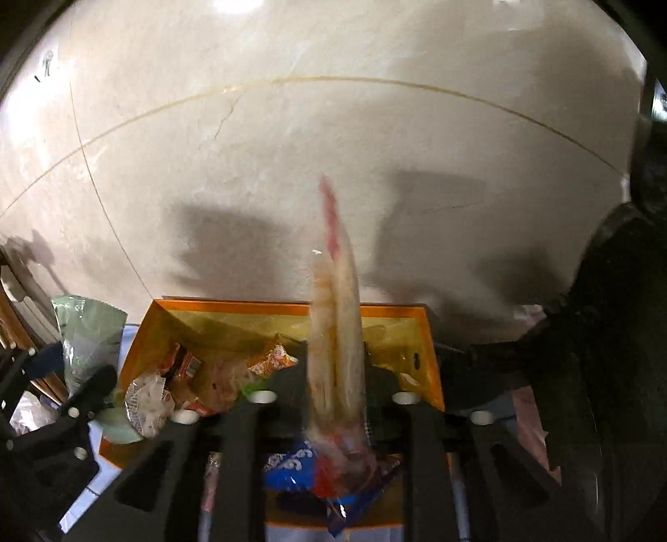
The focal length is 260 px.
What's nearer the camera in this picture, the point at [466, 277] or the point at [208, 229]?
point at [208, 229]
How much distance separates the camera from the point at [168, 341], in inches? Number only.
11.1
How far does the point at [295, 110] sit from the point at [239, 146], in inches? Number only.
1.7
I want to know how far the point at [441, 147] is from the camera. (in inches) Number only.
5.5
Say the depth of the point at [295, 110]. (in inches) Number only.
5.0
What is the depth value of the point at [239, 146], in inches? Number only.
5.6
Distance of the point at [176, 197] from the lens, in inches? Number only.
6.7
